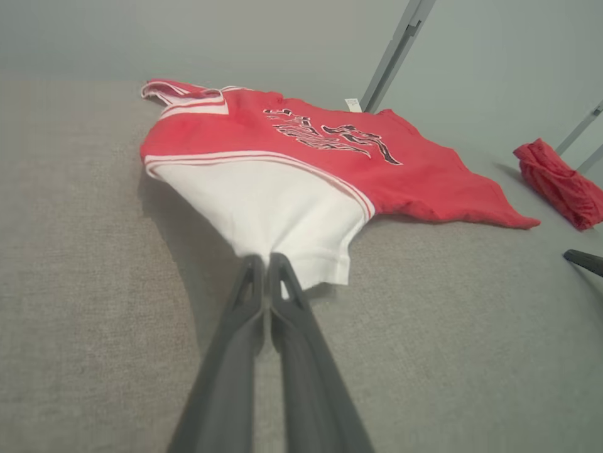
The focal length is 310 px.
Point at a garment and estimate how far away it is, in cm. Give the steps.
Pixel: (575, 195)
Edges: (521, 146), (602, 221)
Apparent size = sqrt((602 - 521)**2 + (221 - 146)**2) = 110 px
Physical size ~ 15.2 cm
Distance = focal length * physical size / apparent size = 310 * 15.2 / 110 = 42.8 cm
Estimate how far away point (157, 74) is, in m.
0.586
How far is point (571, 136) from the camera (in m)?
1.089
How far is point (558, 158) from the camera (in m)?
0.458
